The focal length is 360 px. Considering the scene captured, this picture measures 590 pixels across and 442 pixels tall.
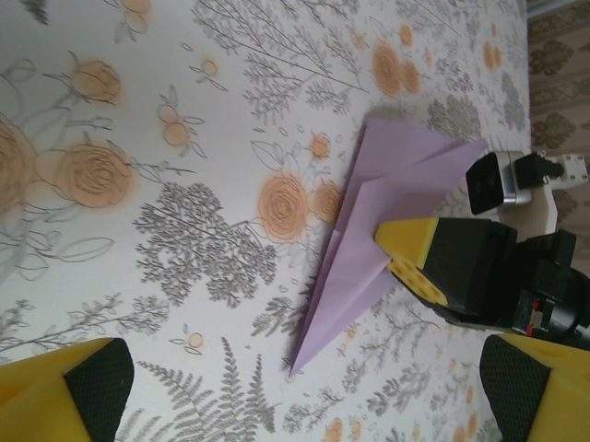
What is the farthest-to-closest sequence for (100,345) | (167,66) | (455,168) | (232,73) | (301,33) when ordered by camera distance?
(455,168) > (301,33) > (232,73) > (167,66) > (100,345)

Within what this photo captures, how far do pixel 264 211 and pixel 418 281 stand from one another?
0.361 feet

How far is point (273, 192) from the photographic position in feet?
0.71

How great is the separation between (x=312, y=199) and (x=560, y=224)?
0.64 meters

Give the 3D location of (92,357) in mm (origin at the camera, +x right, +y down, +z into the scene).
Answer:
(-46, 30, 79)

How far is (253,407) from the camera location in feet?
0.67

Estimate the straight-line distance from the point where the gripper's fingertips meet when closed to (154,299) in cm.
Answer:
9.9

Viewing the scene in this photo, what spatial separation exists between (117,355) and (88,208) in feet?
0.27

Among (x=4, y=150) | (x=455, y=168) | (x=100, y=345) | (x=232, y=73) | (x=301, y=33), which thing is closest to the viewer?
(x=100, y=345)

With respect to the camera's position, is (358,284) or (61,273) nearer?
(61,273)

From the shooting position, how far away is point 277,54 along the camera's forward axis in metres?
0.22

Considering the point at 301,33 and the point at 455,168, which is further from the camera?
the point at 455,168

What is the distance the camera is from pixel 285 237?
0.22 meters

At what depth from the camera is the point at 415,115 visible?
344 mm

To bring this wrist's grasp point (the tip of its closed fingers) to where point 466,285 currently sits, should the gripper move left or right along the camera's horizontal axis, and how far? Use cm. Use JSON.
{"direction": "right", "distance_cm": 10.0}

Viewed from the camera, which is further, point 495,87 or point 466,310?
point 495,87

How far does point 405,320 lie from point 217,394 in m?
0.19

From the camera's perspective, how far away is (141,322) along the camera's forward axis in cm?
16.1

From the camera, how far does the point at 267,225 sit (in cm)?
21.3

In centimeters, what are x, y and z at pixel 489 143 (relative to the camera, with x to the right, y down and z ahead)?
(26.4, -10.8, 49.2)

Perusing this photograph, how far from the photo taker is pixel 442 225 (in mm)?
223

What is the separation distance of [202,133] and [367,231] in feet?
0.41

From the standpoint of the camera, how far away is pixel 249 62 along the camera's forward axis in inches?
8.13

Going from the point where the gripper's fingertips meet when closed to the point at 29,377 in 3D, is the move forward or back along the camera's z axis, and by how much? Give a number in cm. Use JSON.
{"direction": "back", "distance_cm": 2.3}

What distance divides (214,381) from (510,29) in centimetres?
67.8

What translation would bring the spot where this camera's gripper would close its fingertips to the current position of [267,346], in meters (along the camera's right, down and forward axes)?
(-0.020, 0.039, 0.117)

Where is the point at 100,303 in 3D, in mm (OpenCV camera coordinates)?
(-83, 34, 149)
